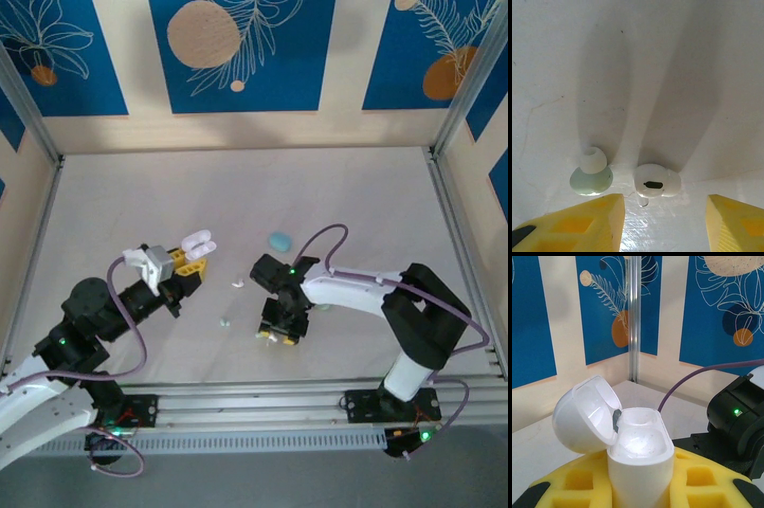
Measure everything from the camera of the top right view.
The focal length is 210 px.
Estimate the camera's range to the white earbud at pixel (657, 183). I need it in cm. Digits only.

9.2

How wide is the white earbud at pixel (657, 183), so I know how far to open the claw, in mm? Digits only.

14

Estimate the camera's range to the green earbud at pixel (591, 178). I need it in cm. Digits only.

9.7

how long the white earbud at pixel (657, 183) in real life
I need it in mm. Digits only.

22

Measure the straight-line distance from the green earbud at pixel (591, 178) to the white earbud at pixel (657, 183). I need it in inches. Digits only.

1.2

